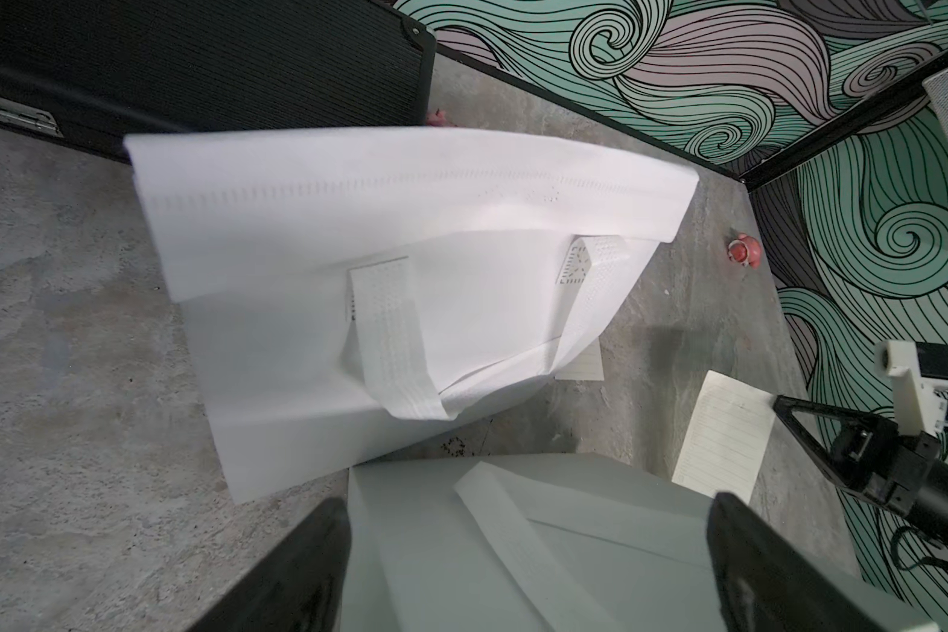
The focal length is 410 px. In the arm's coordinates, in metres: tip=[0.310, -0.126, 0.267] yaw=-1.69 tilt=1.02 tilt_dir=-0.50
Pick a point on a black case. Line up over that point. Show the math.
Black case: at (139, 19)
Spot straight below the gripper: (345, 489)
Offset right in the image ≈ -0.190 m
Offset up in the image ≈ 0.271 m
Image right, in the arm's axes = (cos(yaw), sin(yaw)) = (cos(-1.69), sin(-1.69)) = (-0.119, -0.993)
Image up, in the arm's axes = (-sin(yaw), cos(yaw)) = (0.993, -0.119)
Move = offset right * image right + offset up * image up = -0.190 * (-0.119, -0.993) + 0.271 * (0.993, -0.119) = (0.292, 0.156) m
Target = tip + move = (0.310, -0.126) + (0.292, 0.156) = (0.602, 0.030) m
Length of the move = sqrt(0.292^2 + 0.156^2) = 0.331 m
Lined up to begin with (within 0.02 m)? 0.331 >= 0.02, so no
